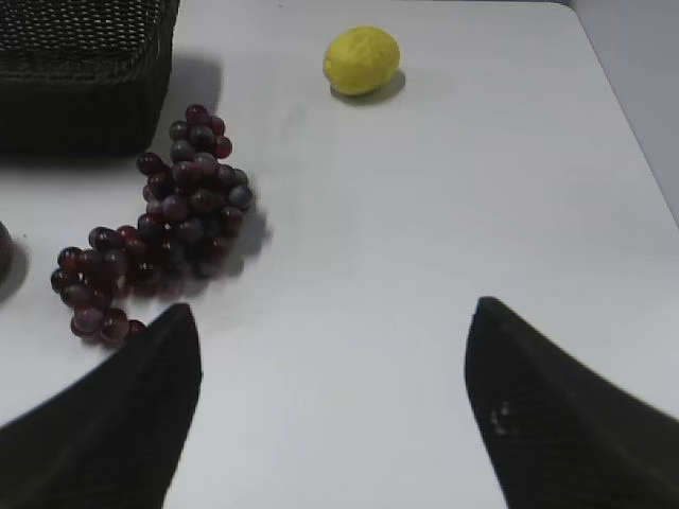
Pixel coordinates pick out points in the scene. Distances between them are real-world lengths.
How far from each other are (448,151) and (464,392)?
0.223 meters

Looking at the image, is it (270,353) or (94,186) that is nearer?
(270,353)

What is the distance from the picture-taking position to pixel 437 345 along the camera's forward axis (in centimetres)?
36.1

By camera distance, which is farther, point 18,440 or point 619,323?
point 619,323

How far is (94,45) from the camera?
0.571 m

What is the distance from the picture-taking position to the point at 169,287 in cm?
39.4

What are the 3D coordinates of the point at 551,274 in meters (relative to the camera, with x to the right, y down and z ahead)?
(0.157, 0.029, 0.392)

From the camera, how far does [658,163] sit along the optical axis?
45.0 centimetres

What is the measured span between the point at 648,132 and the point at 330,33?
338 mm

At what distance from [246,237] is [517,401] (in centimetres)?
34.7

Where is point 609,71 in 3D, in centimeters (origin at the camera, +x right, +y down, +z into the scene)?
(27.2, -16.7, 53.4)

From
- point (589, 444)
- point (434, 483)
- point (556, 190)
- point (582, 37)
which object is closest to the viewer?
point (589, 444)

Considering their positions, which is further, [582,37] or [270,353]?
[582,37]

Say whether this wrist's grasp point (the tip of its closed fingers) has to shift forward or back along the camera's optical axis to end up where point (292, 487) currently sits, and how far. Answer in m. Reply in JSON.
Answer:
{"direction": "forward", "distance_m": 0.190}

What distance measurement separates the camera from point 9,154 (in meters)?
0.484

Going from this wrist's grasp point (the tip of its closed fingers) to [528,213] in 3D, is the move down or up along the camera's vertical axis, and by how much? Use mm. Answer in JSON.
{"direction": "up", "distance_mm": 43}

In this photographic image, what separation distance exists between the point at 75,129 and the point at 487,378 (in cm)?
44.3

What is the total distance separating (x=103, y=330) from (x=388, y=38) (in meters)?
0.367

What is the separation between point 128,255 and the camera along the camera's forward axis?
37.0 cm

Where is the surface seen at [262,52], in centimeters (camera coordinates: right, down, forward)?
(-8.6, -19.9, 56.8)

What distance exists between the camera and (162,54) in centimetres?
45.9

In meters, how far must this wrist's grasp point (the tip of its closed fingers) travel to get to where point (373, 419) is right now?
0.232

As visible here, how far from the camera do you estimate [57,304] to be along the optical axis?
391mm

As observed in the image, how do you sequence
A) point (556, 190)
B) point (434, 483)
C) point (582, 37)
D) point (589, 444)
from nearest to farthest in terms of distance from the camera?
point (589, 444)
point (434, 483)
point (556, 190)
point (582, 37)

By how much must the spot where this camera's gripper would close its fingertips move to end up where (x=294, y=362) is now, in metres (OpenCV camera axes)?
(-0.031, 0.062, 0.236)

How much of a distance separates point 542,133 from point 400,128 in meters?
0.130

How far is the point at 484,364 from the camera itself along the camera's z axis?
109 millimetres
